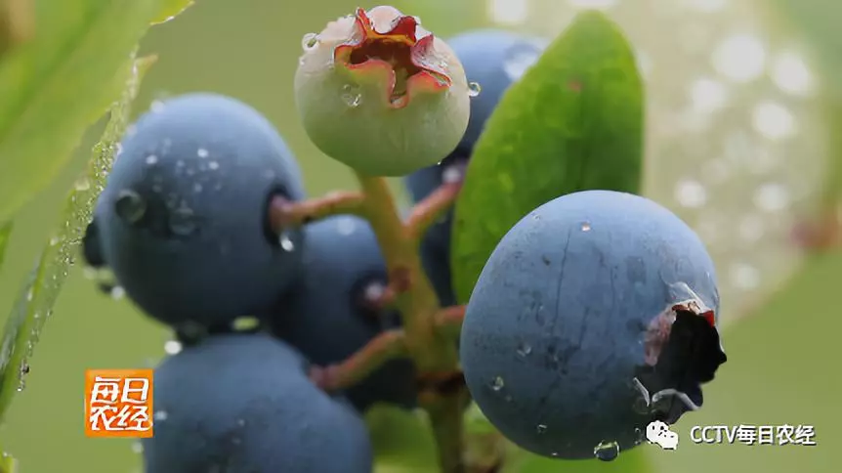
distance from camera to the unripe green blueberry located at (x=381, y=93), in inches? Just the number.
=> 3.0
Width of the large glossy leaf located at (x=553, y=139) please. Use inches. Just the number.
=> 0.4
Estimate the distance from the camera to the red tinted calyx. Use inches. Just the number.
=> 3.0
